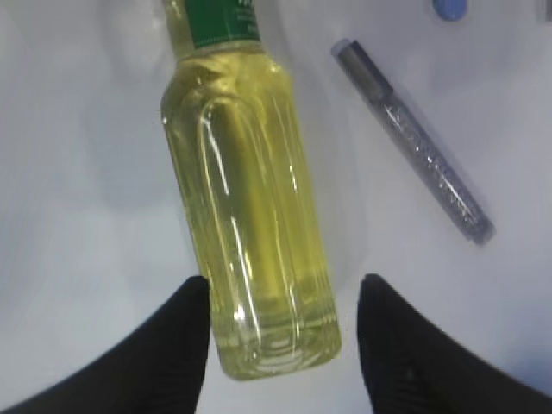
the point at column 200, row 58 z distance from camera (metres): 0.179
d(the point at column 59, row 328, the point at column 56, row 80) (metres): 0.141
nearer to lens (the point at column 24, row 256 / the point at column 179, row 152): point at column 179, row 152
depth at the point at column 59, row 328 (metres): 0.250
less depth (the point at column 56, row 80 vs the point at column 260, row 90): point at column 260, row 90
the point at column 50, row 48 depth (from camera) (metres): 0.227
